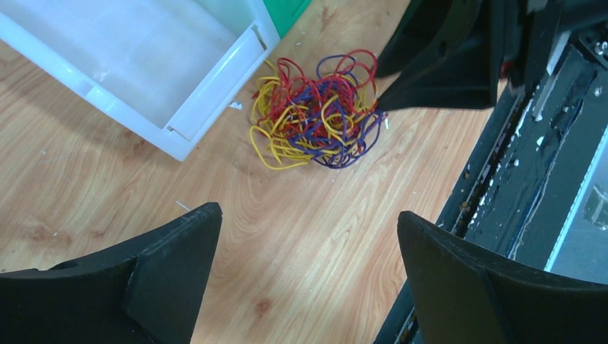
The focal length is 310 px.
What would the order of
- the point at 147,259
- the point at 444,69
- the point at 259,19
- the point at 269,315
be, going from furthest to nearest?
1. the point at 269,315
2. the point at 259,19
3. the point at 444,69
4. the point at 147,259

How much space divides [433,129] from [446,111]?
0.025 metres

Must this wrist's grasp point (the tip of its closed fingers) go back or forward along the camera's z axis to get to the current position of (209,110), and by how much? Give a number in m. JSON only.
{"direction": "forward", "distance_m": 0.069}

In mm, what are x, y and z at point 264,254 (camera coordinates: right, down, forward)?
(-38, 69, 266)

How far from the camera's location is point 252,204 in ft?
0.863

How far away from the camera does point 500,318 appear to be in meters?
0.068

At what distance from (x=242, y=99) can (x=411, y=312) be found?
0.277 metres

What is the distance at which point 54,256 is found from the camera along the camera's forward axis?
0.223m

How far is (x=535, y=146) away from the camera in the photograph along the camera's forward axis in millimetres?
354

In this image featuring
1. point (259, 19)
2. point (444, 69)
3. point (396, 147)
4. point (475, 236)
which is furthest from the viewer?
point (475, 236)

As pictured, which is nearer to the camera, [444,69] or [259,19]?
[444,69]

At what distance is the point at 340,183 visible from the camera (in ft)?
0.938

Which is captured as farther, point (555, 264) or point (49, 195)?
point (555, 264)

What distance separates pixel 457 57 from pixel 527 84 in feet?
0.151

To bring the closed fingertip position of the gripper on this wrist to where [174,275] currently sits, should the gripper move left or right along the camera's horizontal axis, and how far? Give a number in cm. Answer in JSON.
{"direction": "left", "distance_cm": 4.4}

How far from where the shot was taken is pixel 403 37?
0.209 m

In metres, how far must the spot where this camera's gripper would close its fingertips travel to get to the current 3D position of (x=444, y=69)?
0.120

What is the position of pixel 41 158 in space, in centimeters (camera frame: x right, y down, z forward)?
(-19.3, -1.2, 22.0)

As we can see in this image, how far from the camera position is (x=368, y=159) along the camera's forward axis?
0.965 feet

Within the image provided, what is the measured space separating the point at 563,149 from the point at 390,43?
0.958 ft

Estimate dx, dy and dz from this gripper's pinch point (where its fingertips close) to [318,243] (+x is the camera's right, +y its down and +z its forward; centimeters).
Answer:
(0.9, 4.3, 13.1)

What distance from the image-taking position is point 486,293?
73mm

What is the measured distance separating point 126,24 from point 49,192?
5.42 inches

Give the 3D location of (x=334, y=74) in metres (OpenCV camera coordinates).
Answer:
(0.022, -0.089, 0.273)

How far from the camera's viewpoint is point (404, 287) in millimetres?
313

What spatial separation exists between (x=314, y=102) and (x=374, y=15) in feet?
0.381

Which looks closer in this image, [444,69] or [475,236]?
[444,69]
